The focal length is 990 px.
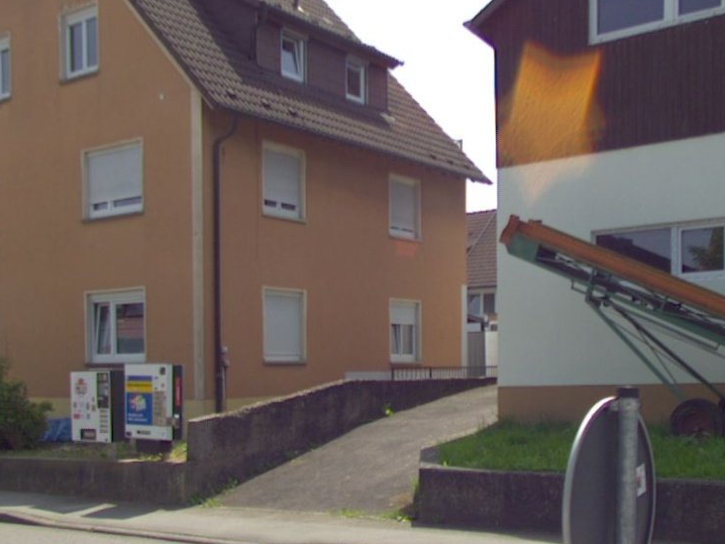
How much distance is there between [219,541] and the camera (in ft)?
34.4

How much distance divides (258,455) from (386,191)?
9.82m

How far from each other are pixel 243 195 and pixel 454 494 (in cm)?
1001

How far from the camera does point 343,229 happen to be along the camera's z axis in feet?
70.2

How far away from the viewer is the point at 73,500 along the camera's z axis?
14.3 metres

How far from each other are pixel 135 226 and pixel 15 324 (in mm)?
4357

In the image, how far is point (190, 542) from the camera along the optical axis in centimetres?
1055

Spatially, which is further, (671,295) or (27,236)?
(27,236)

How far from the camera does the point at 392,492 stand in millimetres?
12215

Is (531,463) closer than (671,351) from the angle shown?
Yes

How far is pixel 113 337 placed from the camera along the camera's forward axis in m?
19.7

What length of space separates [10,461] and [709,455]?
36.5 ft

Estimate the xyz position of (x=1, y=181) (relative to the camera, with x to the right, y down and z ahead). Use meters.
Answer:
(-7.88, -1.88, 22.01)

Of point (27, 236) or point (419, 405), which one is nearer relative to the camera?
point (419, 405)

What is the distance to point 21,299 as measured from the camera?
21376mm

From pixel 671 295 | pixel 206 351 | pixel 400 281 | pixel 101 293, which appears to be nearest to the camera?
pixel 671 295

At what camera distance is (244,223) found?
62.2 feet

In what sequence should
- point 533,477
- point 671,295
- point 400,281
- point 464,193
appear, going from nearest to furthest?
point 533,477, point 671,295, point 400,281, point 464,193

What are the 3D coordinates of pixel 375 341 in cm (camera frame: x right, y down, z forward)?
(30, 152, 2209)

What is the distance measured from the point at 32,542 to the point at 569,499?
19.9 feet

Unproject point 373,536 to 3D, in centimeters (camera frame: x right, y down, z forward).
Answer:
(12, 261, 984)

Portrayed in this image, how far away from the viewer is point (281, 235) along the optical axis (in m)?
19.8

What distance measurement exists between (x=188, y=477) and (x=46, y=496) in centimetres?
322
